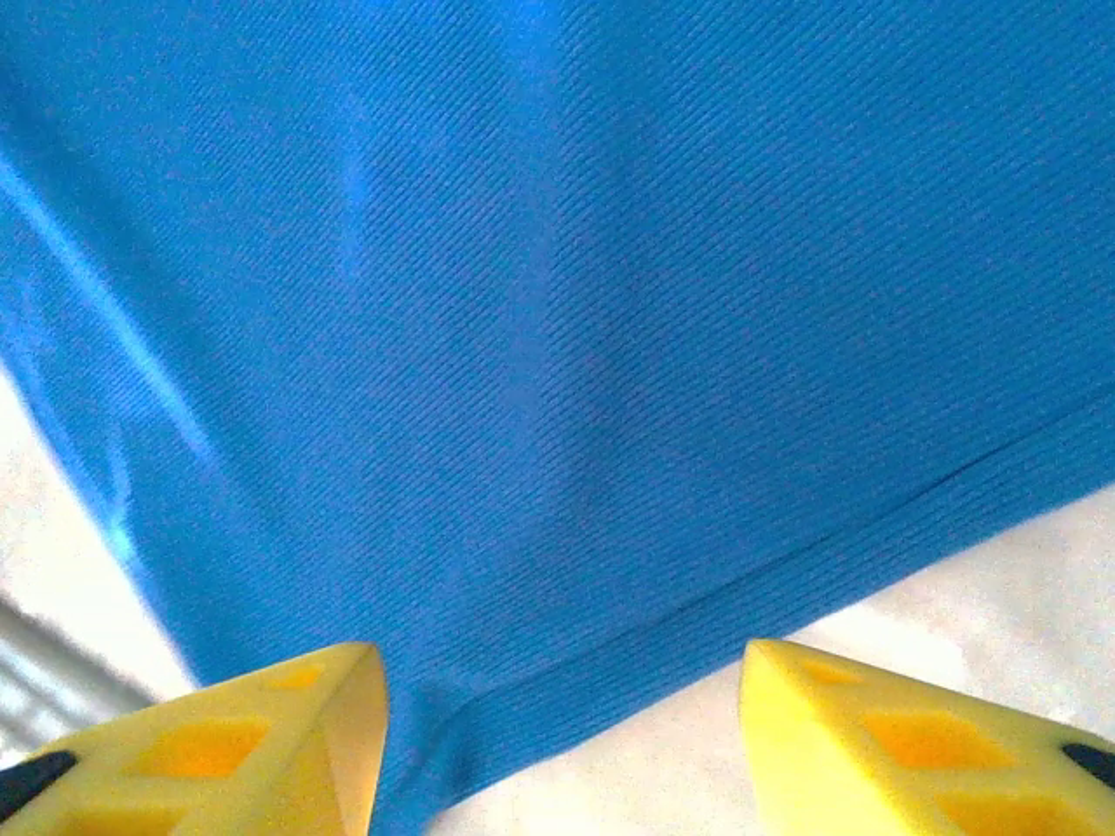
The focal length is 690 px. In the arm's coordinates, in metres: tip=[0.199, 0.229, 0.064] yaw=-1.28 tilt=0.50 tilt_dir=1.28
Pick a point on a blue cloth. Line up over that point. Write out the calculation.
Blue cloth: pixel (544, 347)
Going straight down, the gripper lands at: (666, 546)
Offset right in the image ≈ -0.028 m
Offset up in the image ≈ 0.041 m
Image right, in the arm's axes = (cos(yaw), sin(yaw)) = (cos(-1.28), sin(-1.28)) = (0.287, -0.958)
Image up, in the arm's axes = (-sin(yaw), cos(yaw)) = (0.958, 0.287)
Move = offset right * image right + offset up * image up = -0.028 * (0.287, -0.958) + 0.041 * (0.958, 0.287) = (0.031, 0.039) m
Target = tip + move = (0.199, 0.229) + (0.031, 0.039) = (0.230, 0.268) m
Length of the move = sqrt(0.031^2 + 0.039^2) = 0.050 m
Lined up to begin with (within 0.02 m)? 0.050 >= 0.02, so no
